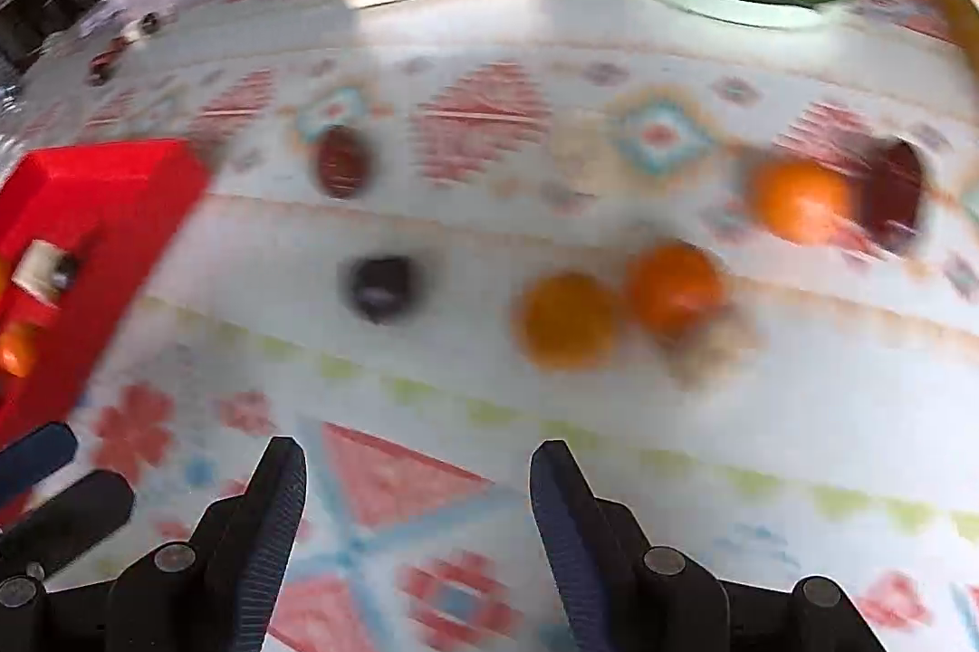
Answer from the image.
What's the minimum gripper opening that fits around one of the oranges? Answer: Approx. 3.2 centimetres.
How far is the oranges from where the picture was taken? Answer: Approx. 16.4 centimetres.
